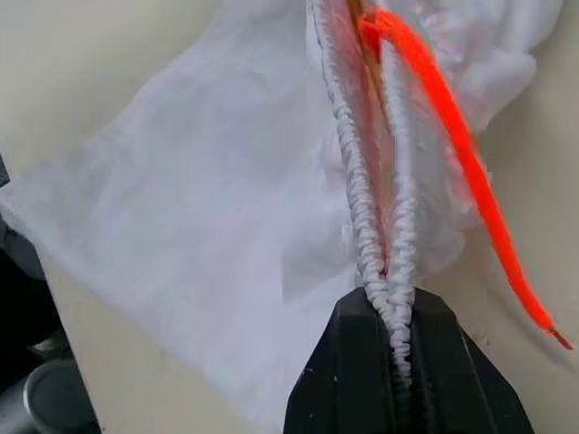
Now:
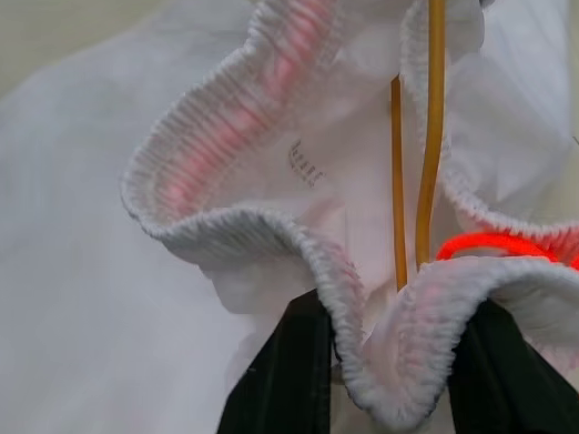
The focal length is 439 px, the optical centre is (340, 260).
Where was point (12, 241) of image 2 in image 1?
[156, 257]
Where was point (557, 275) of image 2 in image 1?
moved
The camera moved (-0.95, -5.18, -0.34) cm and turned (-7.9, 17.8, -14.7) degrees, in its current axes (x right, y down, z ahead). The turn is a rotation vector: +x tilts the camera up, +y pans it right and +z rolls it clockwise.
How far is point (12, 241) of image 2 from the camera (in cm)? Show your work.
Match in image 1: (156, 257)
Lens distortion: too large to triangulate
Depth ≈ 17.8 cm
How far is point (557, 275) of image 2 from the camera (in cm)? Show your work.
Match in image 1: it moved, so can't triangulate
Depth ≈ 7.4 cm
